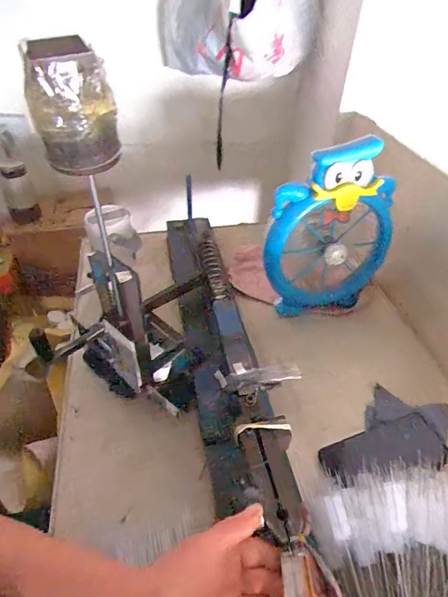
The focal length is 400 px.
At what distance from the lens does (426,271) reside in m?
0.736

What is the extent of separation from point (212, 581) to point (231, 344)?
0.349m

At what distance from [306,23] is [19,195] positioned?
887 millimetres

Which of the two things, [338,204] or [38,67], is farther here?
[338,204]

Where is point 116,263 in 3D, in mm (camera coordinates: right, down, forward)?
(-121, -40, 449)

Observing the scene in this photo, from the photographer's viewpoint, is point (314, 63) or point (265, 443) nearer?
point (265, 443)

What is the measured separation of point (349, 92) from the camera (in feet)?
2.897

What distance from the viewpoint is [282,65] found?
95.2 cm

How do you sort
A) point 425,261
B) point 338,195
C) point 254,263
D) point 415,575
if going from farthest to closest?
1. point 254,263
2. point 425,261
3. point 338,195
4. point 415,575

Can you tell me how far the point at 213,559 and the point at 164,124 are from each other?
43.00 inches

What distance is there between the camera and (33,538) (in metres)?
0.318

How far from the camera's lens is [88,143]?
30.5 cm

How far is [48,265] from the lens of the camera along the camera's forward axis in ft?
4.351

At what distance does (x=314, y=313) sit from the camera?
2.524 ft

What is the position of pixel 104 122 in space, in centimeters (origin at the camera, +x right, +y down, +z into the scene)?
(-9.1, -13.4, 30.2)

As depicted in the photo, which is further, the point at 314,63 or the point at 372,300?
the point at 314,63

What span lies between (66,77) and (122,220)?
1.494 feet

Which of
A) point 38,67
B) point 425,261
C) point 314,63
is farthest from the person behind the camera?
point 314,63

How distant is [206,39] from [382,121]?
19.31 inches

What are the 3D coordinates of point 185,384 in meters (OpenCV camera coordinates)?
(-0.057, 0.127, 0.582)

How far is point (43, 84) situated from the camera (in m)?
0.270

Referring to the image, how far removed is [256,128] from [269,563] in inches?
48.35

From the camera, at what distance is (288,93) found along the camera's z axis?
1.128 m
